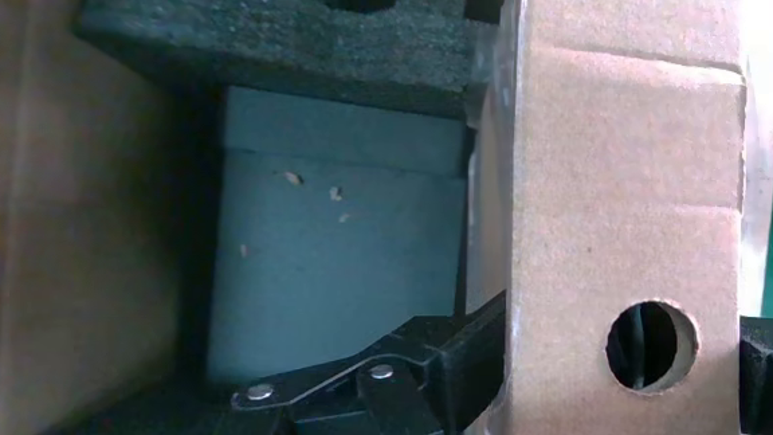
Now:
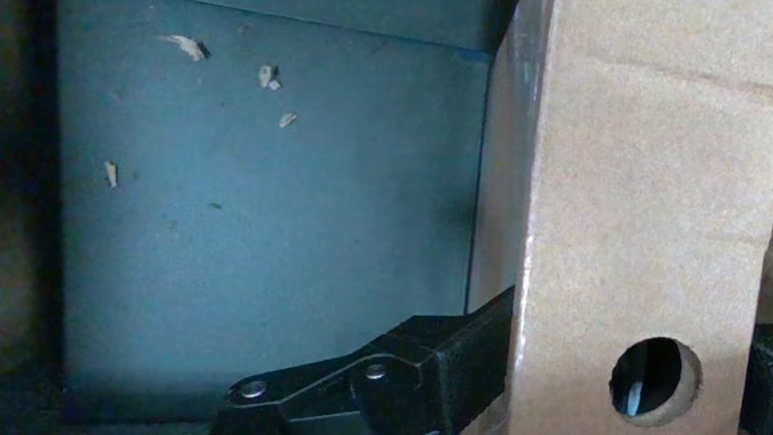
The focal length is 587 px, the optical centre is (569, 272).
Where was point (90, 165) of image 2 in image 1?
[232, 245]
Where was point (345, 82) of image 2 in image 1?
[379, 195]
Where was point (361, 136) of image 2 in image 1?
[387, 226]
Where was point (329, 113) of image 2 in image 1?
[369, 213]
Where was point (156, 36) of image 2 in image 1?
[275, 174]
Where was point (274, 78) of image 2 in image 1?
[339, 194]
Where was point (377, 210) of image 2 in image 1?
[396, 270]
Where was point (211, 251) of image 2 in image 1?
[295, 296]
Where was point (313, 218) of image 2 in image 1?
[357, 276]
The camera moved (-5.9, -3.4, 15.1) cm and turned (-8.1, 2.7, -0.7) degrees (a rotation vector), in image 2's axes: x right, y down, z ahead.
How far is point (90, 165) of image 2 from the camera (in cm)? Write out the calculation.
Match in image 1: (232, 245)
Lens distortion: small
With the camera's turn undone = (232, 245) rotated by (8.1, -2.7, 0.7) degrees = (189, 154)
Shift in x = 189 - 90 = 99 px
Pixels from centre = 189 - 569 = -380 px
Depth = (focal length * move right - pixels from centre * move ahead) / shift = (587 * (-5.9) - (-380) * 15.1) / 99 = (-3463.3 - (-5738)) / 99 = 2274.7 / 99 = 23.0 cm
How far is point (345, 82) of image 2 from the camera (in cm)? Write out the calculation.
Match in image 1: (379, 195)
Lens distortion: small
With the camera's turn undone = (379, 195) rotated by (8.1, -2.7, 0.7) degrees = (343, 104)
Shift in y = 104 - 82 = 22 px
Pixels from centre = 104 - 272 = -168 px
Depth = (focal length * move down - pixels from centre * move ahead) / shift = (587 * (-3.4) - (-168) * 15.1) / 22 = (-1995.8 - (-2536.8)) / 22 = 541 / 22 = 24.6 cm
